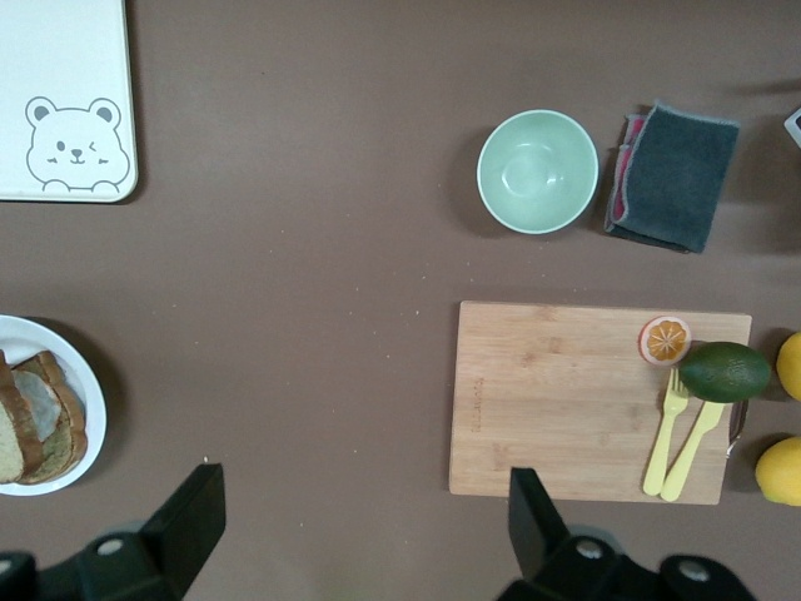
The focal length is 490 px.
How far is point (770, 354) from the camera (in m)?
0.56
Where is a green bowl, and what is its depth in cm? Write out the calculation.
Pixel: (538, 162)
Opposite edges: (537, 110), (537, 233)
Size in the image = 233 - 110 = 123 px
Physical size ≈ 12.0 cm
Depth = focal length * physical size / size in the image = 490 * 12.0 / 123 = 47.8 cm
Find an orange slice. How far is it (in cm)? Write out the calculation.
Pixel: (666, 338)
Opposite edges: (640, 340), (690, 340)
Size in the image = 690 - 640 = 50 px
Physical size ≈ 5.6 cm
Depth = focal length * physical size / size in the image = 490 * 5.6 / 50 = 54.9 cm
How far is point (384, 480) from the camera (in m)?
0.60
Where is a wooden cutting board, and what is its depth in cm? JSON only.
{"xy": [557, 395], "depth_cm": 56.2}
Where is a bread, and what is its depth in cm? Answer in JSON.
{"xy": [20, 445], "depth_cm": 51.9}
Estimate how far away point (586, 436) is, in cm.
57.1
